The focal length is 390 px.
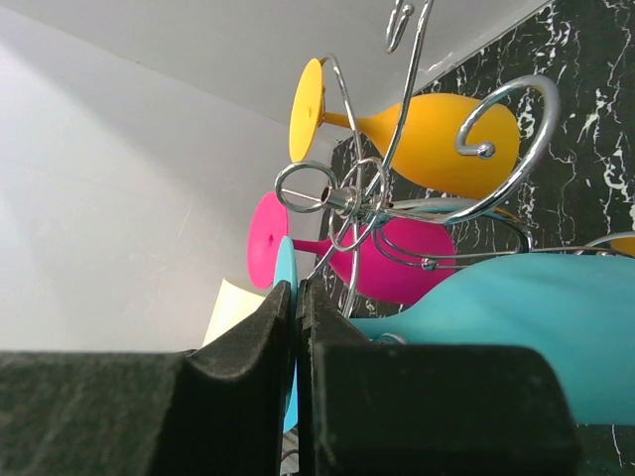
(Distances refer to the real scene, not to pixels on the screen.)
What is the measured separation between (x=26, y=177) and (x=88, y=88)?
0.224 meters

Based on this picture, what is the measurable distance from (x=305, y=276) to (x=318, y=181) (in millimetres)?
261

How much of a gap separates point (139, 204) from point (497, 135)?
2.441 ft

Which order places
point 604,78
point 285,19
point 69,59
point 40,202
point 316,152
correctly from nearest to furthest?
point 604,78 → point 285,19 → point 40,202 → point 69,59 → point 316,152

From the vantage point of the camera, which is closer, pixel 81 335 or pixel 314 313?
pixel 314 313

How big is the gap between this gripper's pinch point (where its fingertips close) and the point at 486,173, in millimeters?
228

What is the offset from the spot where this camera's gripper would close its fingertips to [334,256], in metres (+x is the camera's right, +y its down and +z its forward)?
(0.022, -0.005, 0.175)

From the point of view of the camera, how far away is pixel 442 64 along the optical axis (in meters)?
0.718

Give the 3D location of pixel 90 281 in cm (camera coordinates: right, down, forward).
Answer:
(-45.3, 7.8, 77.1)

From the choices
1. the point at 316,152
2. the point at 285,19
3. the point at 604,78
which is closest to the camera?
the point at 604,78

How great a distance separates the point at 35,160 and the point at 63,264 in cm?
21.0

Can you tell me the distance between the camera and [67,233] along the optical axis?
762 millimetres

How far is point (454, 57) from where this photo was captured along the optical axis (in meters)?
0.693

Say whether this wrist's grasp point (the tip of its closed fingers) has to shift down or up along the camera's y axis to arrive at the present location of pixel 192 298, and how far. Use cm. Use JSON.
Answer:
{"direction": "down", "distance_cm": 10.9}

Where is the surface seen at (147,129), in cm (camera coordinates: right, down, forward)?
(-37.8, -24.9, 85.8)

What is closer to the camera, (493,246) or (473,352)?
(473,352)

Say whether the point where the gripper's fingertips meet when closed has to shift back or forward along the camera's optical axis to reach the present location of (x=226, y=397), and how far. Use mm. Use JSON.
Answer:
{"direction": "back", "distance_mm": 109}

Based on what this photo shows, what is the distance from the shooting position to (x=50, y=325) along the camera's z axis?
2.395ft

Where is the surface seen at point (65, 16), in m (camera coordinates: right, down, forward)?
(-0.501, -0.447, 0.766)

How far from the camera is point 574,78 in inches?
18.79

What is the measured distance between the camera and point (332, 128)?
3.311ft

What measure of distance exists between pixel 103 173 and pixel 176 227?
18.2 cm

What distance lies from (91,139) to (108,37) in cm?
21.6

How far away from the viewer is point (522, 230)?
241 millimetres

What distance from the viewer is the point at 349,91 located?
85.8 cm

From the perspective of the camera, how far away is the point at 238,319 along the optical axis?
2.149 ft

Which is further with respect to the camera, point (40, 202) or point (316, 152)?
point (316, 152)
